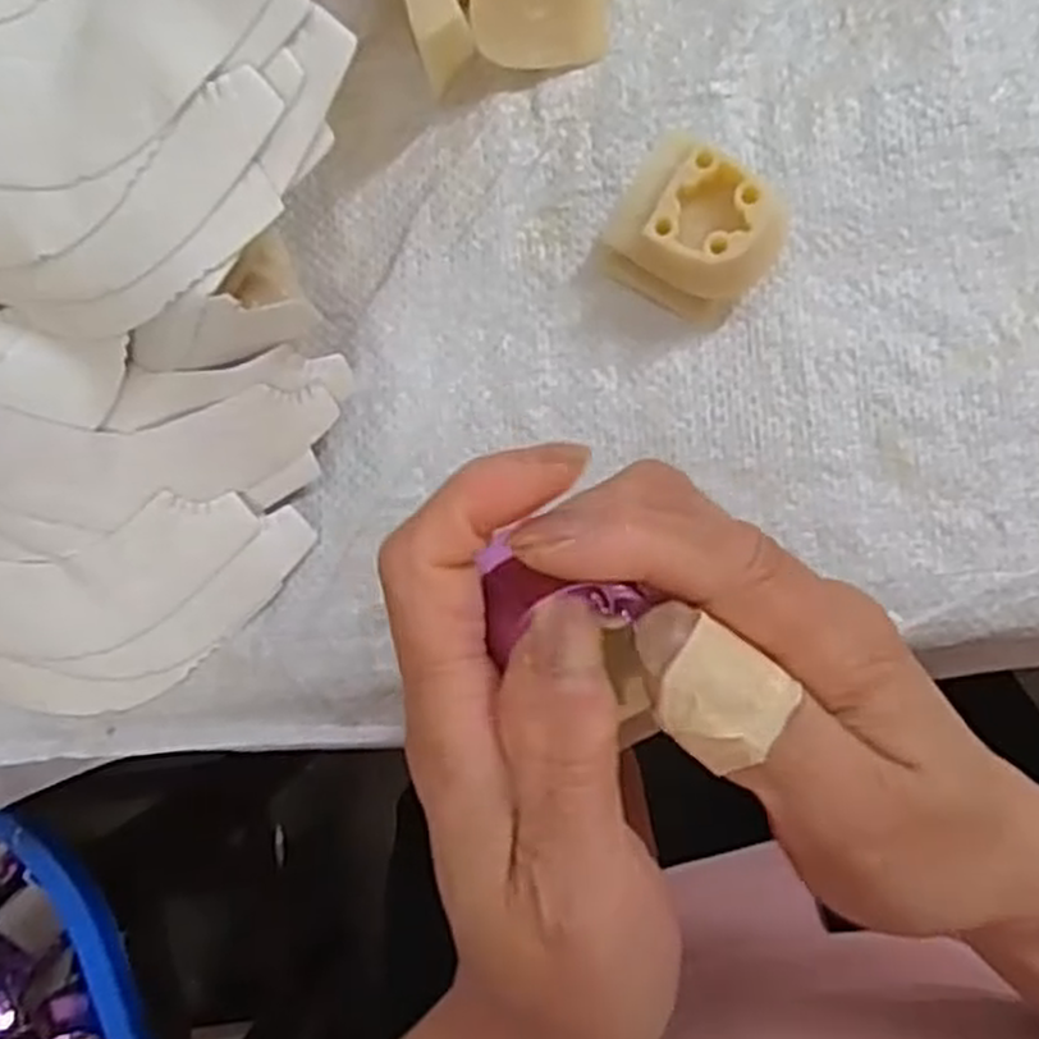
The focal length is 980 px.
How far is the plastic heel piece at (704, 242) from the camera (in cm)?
29.0
